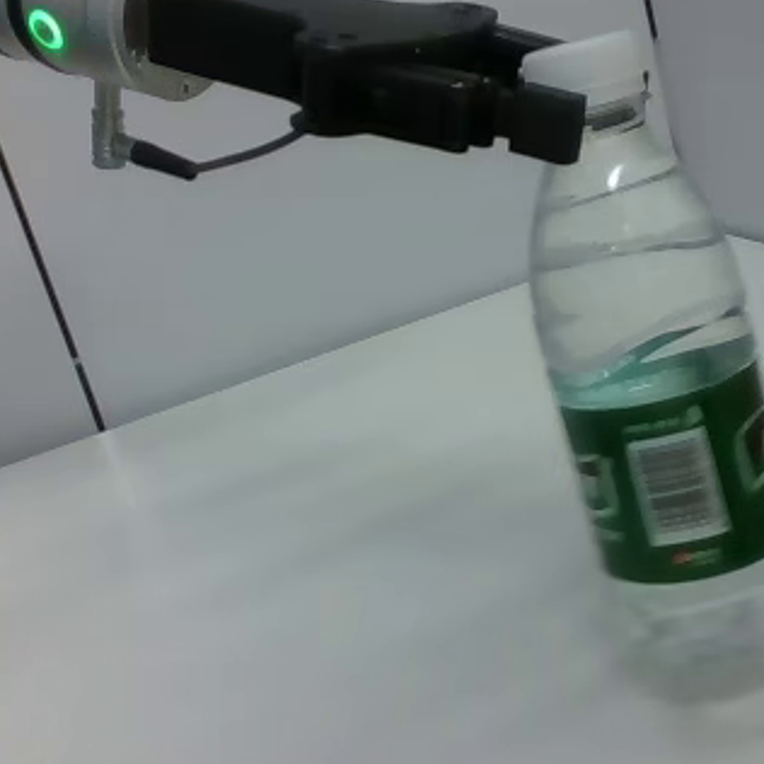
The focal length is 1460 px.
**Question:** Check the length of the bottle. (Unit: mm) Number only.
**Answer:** 203

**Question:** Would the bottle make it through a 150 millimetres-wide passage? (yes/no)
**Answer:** yes

